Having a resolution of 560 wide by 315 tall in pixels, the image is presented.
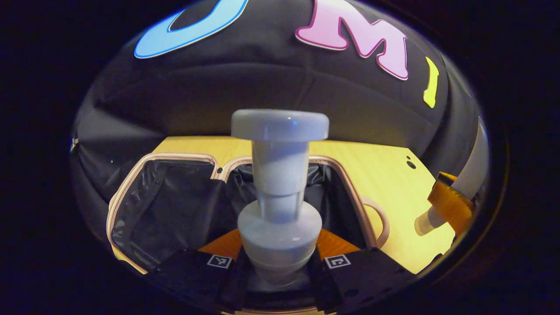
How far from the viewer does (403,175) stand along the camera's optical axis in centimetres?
36.4

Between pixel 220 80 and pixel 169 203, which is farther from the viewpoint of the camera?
pixel 220 80

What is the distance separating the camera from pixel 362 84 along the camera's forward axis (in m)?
0.263

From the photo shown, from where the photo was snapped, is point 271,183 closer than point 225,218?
Yes

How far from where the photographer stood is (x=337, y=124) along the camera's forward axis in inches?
15.42

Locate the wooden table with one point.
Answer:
(385, 183)

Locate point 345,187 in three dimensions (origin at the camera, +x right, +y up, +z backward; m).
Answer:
(0.111, -0.055, -0.230)

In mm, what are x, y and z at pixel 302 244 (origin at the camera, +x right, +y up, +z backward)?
(11, -53, -65)

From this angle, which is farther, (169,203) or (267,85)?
(267,85)

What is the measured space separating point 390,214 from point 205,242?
38.0cm

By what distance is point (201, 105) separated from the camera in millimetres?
292

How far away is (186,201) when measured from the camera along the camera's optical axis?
0.190 metres

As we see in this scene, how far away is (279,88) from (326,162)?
0.687 feet

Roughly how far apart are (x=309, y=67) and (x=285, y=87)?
77 mm

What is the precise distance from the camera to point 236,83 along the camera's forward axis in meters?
0.253

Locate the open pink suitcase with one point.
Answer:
[131,183]

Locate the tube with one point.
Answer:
(470, 175)

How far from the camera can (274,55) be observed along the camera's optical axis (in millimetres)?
201

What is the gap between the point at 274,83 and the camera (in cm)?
26.5

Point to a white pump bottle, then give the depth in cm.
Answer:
(279, 188), 6.4 cm

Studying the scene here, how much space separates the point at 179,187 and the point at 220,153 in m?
0.194
